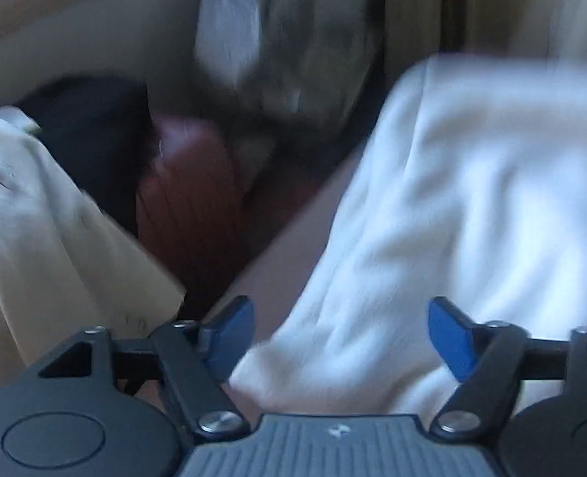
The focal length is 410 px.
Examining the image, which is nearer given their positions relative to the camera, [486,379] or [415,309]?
[486,379]

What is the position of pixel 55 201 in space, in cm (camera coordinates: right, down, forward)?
(-13.7, -1.9, 20.4)

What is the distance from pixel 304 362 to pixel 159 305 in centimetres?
14.0

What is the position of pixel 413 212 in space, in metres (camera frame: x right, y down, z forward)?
(0.052, -0.011, 0.172)

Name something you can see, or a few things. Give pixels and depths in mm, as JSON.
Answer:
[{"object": "cream cloth", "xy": [6, 227], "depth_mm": 183}, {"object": "dark garment", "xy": [98, 134], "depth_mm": 252}, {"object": "pinkish cover", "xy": [278, 265], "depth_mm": 269}, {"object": "small pale emblem", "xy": [336, 432], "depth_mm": 62}, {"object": "white fleece", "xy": [524, 200], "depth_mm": 167}]

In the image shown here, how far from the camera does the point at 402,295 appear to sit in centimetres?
15.4

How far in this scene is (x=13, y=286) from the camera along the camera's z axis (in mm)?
183

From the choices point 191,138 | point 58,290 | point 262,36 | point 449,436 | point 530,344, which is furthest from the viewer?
point 262,36

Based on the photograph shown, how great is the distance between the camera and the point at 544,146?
187 millimetres

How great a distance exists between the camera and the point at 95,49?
0.420m

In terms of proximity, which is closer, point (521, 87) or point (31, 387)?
point (31, 387)

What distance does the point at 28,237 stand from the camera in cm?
19.0

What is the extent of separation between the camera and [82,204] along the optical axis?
0.698 ft

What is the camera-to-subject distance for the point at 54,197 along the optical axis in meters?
0.203

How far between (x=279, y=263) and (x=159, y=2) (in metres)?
0.424

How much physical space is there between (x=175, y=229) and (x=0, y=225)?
0.439ft

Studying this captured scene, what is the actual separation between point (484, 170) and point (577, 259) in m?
0.065

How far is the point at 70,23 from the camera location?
0.380 meters
